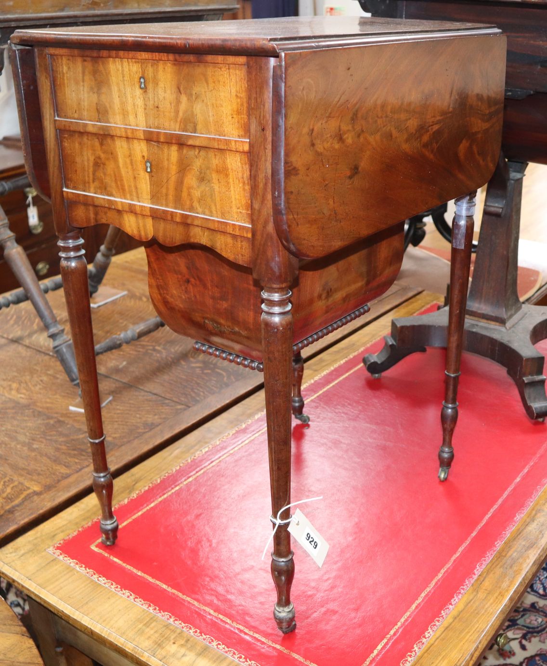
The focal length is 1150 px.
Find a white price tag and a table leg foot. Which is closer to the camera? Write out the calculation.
White price tag: at (308, 537), depth ~ 151.6 cm
Table leg foot: at (279, 441), depth ~ 136.7 cm
Comparison: 136.7 < 151.6
Closer to the camera: table leg foot
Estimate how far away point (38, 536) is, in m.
1.685
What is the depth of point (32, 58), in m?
1.438
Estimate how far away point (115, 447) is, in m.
1.923
